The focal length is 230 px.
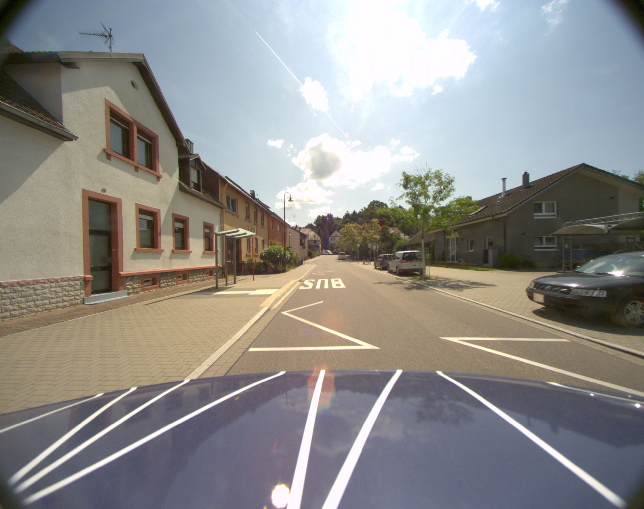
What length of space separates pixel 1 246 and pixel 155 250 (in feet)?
14.9

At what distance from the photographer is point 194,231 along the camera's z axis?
12.5 meters

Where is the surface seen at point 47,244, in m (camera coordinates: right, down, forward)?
(-7.37, -0.33, 6.04)

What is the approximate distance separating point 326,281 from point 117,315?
33.6 ft

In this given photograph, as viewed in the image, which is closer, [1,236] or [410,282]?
[1,236]

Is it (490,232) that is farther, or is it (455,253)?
(455,253)

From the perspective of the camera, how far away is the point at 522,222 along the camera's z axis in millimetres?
18570

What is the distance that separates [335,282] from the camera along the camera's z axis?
13894mm

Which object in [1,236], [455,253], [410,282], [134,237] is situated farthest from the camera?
[455,253]

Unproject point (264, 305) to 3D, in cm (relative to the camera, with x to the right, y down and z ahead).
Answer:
(-185, 153, 712)

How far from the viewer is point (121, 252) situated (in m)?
8.18

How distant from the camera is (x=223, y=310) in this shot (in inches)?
261

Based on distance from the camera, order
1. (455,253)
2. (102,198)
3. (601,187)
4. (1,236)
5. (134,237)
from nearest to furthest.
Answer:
(1,236) → (102,198) → (134,237) → (601,187) → (455,253)

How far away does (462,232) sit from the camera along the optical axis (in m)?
24.9

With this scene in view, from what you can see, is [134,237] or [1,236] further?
[134,237]

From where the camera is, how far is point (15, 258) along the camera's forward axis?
5.43m

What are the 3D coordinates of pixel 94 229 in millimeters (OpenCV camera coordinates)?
(-7981, -976, 7900)

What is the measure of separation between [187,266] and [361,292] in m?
9.05

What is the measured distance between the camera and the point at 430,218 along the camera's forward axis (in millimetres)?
14904

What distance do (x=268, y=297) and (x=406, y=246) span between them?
119ft

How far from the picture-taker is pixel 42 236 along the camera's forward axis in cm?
596

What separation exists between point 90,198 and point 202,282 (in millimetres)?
6851

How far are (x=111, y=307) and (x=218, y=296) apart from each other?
3.10 m
